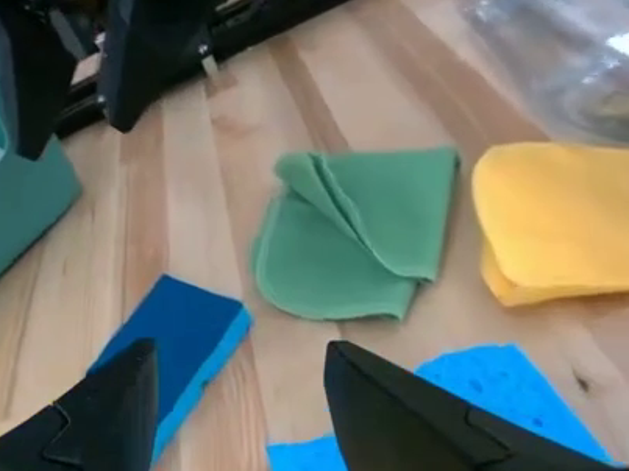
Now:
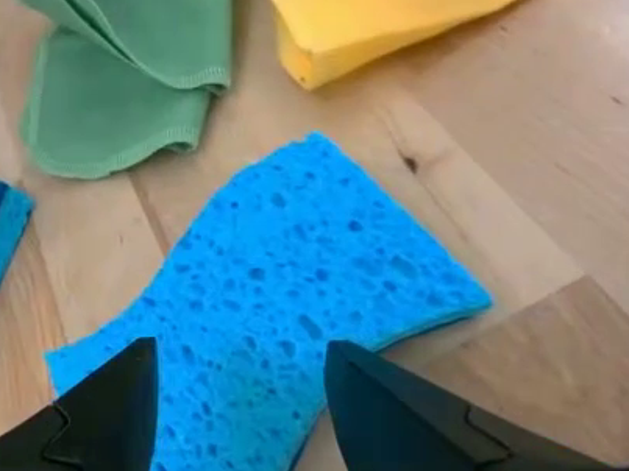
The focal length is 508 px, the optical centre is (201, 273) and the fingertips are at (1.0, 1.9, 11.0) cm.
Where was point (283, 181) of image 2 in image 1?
[481, 372]
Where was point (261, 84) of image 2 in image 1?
[458, 287]
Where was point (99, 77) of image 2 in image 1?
[323, 242]
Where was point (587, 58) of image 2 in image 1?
out of view
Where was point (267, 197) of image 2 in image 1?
[466, 379]
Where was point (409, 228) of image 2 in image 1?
[582, 435]
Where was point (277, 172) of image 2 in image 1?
[476, 363]
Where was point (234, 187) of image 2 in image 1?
[439, 364]
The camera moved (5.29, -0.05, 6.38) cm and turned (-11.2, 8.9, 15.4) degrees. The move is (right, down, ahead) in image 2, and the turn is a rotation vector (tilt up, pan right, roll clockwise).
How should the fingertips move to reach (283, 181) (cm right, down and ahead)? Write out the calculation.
In image 1: (481, 372)
Lens distortion: small
Corrected for the turn = (481, 372) rotated by (11.2, -8.9, -15.4) degrees = (387, 207)
Shift in x = 387 - 283 = 104 px
Pixels from centre = 387 - 201 = 186 px
Depth = (focal length × move right - pixels from centre × move ahead) / shift = (508 × 5.29 - 186 × 6.38) / 104 = (2687.32 - 1186.68) / 104 = 1500.64 / 104 = 14.4 cm
Right of the camera = (x - centre x) × depth / focal length = (283 - 201) × 14.4 / 508 = 2.3 cm
Down from the camera = (y - centre y) × depth / focal length = (181 - 273) × 14.4 / 508 = -2.6 cm
From the fingertips = (right, down, depth) - fingertips = (2.3, -2.6, 14.4) - (1.0, 1.9, 11.0) = (1.3, -4.5, 3.4) cm
Between the fingers? no
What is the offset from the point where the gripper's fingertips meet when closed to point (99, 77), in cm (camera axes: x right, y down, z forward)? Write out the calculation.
In image 1: (323, 242)
Lens distortion: small
Corrected for the turn = (323, 242) rotated by (11.2, -8.9, -15.4) degrees = (219, 121)
Shift in x = 219 - 99 = 120 px
Pixels from centre = 219 - 201 = 18 px
Depth = (focal length × move right - pixels from centre × move ahead) / shift = (508 × 5.29 - 18 × 6.38) / 120 = (2687.32 - 114.84) / 120 = 2572.48 / 120 = 21.4 cm
Right of the camera = (x - centre x) × depth / focal length = (99 - 201) × 21.4 / 508 = -4.3 cm
Down from the camera = (y - centre y) × depth / focal length = (77 - 273) × 21.4 / 508 = -8.3 cm
From the fingertips = (right, down, depth) - fingertips = (-4.3, -8.3, 21.4) - (1.0, 1.9, 11.0) = (-5.3, -10.2, 10.4) cm
Between the fingers? no
